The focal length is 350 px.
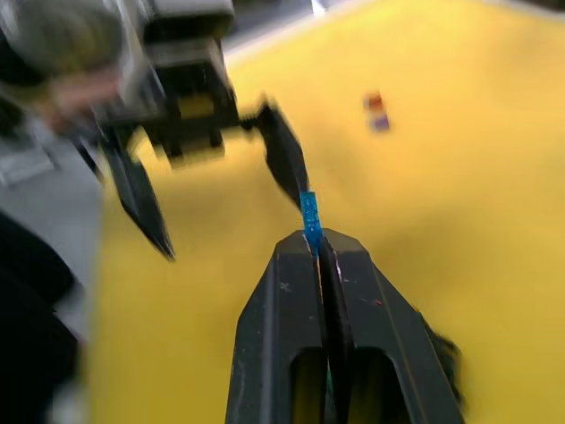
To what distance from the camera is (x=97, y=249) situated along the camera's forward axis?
326mm

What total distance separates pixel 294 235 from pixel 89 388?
222 mm

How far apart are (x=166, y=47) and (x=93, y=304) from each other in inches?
8.45

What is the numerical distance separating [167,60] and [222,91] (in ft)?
0.10

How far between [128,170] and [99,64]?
60 millimetres

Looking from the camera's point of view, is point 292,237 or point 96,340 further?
point 96,340

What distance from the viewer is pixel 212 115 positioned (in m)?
0.20

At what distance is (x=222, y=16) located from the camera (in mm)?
168

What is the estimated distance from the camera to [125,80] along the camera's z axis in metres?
0.17

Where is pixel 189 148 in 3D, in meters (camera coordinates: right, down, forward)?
(-0.055, -0.037, 0.206)

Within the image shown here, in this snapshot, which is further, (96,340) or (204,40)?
(96,340)

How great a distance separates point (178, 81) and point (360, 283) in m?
0.15

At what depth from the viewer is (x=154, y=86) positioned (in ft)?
0.57

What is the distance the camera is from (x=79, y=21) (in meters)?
0.17

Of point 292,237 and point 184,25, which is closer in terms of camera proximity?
point 292,237

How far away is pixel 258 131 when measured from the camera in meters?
0.21

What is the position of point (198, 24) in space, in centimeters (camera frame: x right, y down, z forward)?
(-4.0, -8.9, 16.5)

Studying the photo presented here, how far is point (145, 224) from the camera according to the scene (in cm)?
15.8

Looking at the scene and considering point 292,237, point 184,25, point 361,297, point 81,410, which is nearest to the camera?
point 361,297

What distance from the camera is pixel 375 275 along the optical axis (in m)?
0.07

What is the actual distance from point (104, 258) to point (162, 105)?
194 millimetres

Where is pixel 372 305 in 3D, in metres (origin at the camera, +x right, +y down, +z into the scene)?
(0.016, 0.017, 0.063)

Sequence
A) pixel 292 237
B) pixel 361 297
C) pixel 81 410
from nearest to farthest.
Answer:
pixel 361 297 < pixel 292 237 < pixel 81 410
